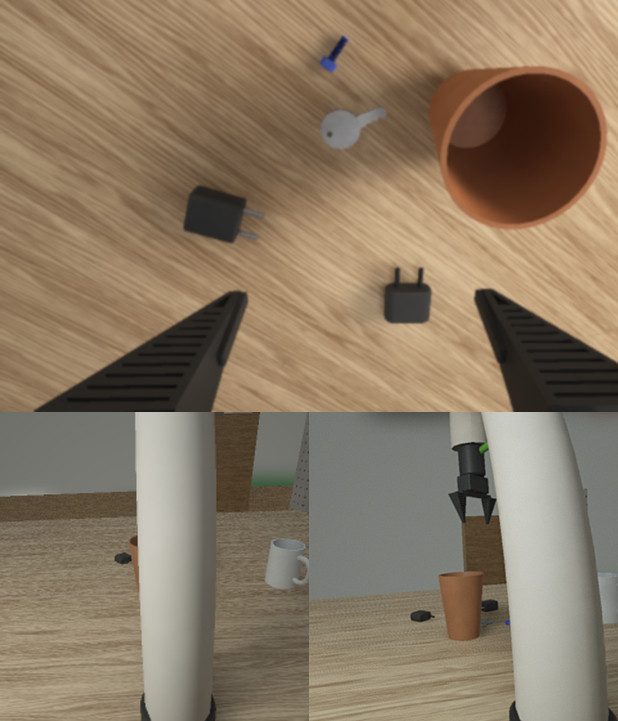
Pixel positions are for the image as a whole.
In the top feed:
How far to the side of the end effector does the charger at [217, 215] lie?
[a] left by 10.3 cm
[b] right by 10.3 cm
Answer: a
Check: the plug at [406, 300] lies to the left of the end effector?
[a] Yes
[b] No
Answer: b
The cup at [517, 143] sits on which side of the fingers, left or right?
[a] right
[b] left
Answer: a
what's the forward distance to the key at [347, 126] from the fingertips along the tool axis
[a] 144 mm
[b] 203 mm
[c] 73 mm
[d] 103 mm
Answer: b
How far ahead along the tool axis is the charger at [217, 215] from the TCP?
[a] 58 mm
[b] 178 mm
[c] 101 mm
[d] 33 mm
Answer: b
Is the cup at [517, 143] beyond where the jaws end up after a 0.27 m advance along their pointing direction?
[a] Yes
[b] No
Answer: b
